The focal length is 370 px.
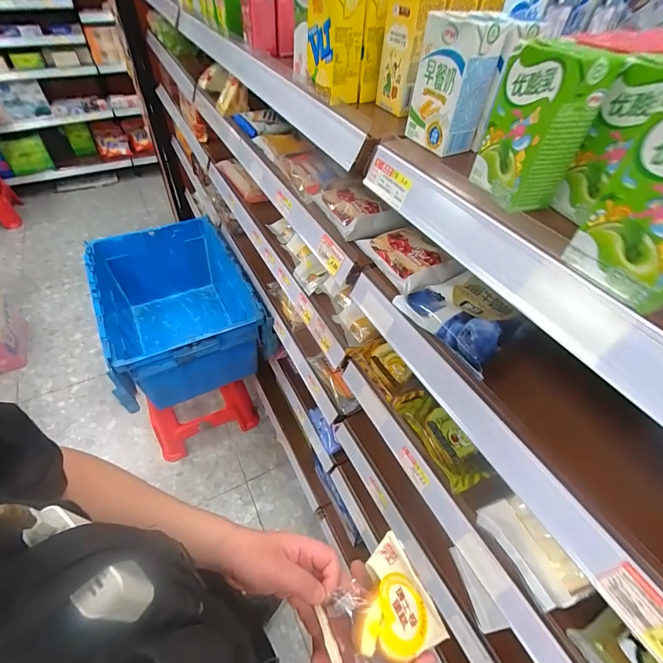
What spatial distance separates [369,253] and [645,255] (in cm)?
34.7

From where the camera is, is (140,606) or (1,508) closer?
(1,508)

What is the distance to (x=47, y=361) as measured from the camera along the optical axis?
1.95 metres

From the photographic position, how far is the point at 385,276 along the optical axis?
52.6 cm

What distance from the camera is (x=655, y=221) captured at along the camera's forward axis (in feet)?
0.69

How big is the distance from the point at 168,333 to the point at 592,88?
140.0cm

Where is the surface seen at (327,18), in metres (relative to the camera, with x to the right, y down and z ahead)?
(-0.005, -0.360, 0.423)

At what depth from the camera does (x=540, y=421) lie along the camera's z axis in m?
0.60

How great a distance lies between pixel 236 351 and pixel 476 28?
940 mm

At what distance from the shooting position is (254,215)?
97.5 centimetres

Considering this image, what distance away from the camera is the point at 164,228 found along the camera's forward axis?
140.1 centimetres

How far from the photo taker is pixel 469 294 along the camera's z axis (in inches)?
17.47

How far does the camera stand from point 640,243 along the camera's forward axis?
0.720 ft

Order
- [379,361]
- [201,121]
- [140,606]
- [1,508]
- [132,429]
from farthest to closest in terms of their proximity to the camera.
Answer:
[132,429] > [201,121] > [379,361] > [140,606] > [1,508]

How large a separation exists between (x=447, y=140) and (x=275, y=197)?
0.42m

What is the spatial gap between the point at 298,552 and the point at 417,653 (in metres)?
0.16

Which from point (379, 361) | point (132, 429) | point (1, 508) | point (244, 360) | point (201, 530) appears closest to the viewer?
point (1, 508)

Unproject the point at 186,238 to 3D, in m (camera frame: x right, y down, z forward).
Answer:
(-0.574, -0.368, 1.457)

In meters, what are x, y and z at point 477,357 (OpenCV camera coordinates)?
(0.156, 0.028, 0.395)

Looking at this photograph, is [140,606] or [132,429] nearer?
[140,606]

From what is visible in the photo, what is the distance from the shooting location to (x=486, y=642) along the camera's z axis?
0.58 metres

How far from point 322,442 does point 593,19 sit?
3.325 feet

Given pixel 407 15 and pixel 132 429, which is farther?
pixel 132 429
